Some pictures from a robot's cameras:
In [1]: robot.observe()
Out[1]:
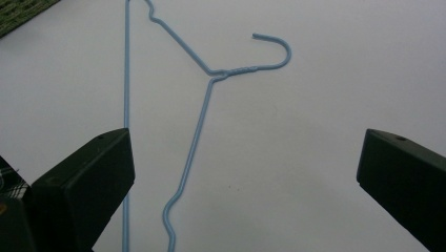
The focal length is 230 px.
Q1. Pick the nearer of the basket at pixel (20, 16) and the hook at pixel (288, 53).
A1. the hook

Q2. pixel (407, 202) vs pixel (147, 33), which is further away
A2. pixel (147, 33)

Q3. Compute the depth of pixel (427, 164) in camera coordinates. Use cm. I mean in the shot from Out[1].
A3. 6.5 cm

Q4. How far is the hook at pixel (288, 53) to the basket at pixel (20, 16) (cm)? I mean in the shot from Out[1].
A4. 39.1 cm

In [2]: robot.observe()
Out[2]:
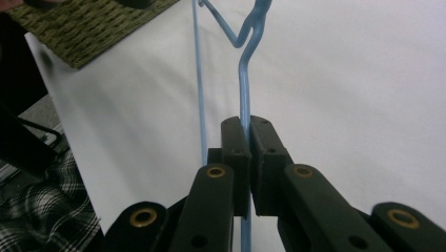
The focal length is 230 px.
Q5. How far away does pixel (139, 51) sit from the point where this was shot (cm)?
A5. 30.7 cm

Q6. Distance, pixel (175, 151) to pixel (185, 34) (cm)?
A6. 16.5 cm

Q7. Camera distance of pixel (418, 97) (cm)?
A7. 19.0 cm

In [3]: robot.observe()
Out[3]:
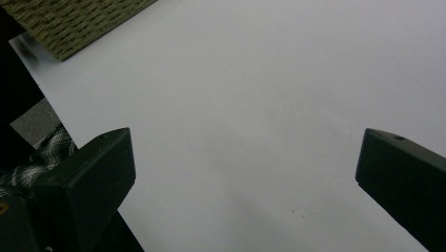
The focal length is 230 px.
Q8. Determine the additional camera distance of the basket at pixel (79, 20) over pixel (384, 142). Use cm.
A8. 27.5 cm

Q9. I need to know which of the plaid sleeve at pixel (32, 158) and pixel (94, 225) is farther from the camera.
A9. the plaid sleeve at pixel (32, 158)

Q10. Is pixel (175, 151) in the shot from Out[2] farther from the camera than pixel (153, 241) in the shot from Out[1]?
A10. yep

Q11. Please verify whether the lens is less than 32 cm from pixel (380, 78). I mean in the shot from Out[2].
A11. yep

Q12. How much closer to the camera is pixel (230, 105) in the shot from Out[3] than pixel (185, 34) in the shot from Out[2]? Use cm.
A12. 5.0 cm

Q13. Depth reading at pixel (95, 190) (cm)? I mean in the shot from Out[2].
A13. 22.6 cm

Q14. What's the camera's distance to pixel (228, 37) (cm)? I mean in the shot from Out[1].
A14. 29.2 cm

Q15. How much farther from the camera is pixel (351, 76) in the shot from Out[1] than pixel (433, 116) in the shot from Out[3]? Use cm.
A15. 4.9 cm

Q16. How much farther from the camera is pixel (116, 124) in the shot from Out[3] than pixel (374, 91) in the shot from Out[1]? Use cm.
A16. 3.7 cm

